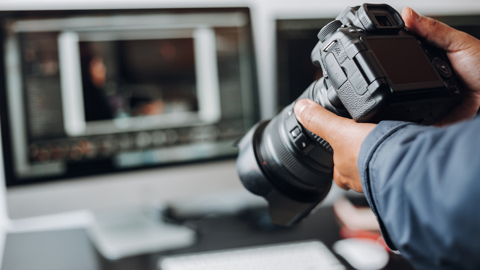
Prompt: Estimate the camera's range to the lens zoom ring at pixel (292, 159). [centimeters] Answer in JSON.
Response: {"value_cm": 68.8}

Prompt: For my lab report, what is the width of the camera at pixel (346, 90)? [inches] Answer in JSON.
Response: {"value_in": 5.3}

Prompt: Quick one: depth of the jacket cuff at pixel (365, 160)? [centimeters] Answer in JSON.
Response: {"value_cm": 56.1}

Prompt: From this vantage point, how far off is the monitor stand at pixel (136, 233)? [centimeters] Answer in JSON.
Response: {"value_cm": 102.7}

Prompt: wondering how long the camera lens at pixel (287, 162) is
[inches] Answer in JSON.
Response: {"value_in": 6.7}

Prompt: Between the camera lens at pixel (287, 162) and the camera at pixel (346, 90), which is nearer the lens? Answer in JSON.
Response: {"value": "camera"}

